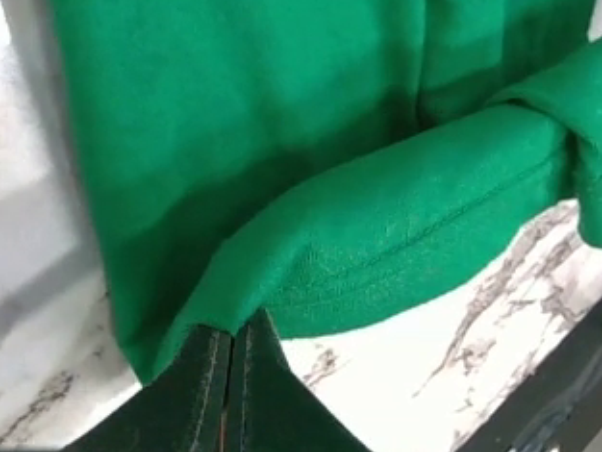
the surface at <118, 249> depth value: 16 cm
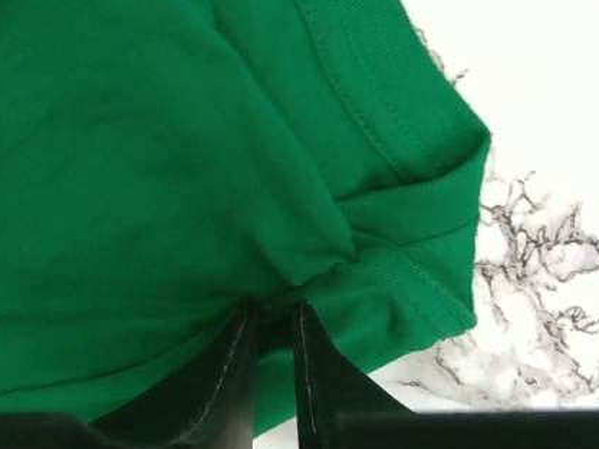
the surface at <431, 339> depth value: 16 cm
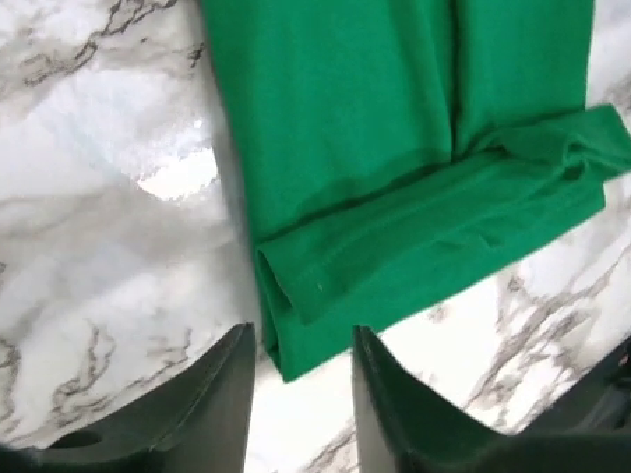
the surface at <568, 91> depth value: 27 cm
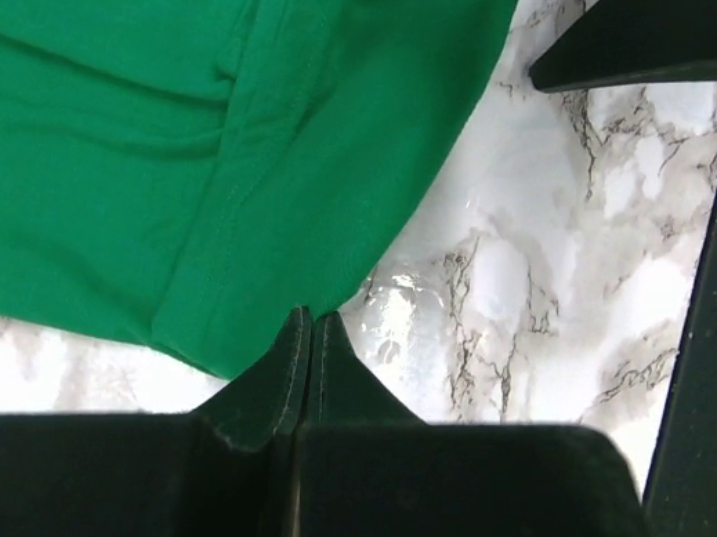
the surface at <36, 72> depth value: 19 cm
